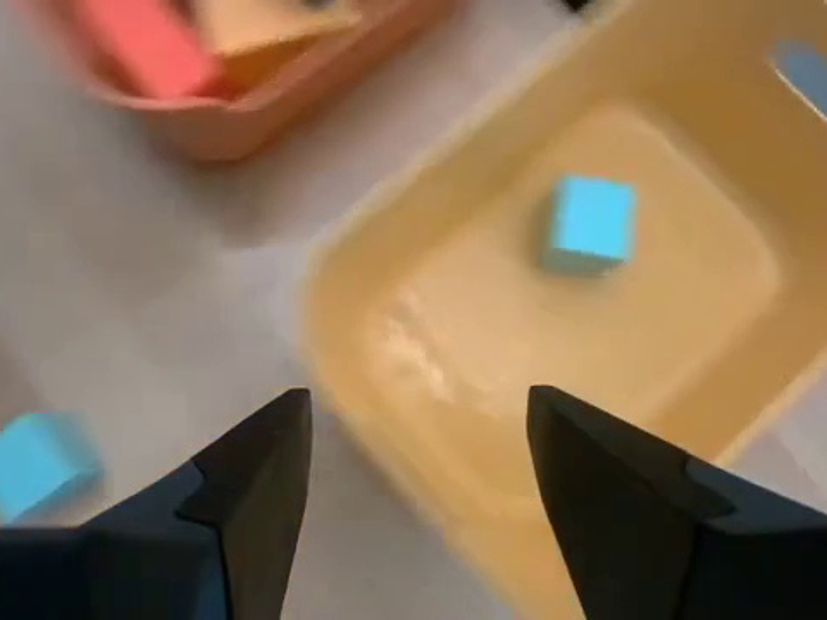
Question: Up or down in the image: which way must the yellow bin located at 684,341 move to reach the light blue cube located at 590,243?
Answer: up

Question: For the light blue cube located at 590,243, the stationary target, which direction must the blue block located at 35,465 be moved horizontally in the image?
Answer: right

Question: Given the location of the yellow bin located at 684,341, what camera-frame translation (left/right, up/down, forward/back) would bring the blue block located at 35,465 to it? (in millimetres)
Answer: 255 right, 44 up, 32 forward

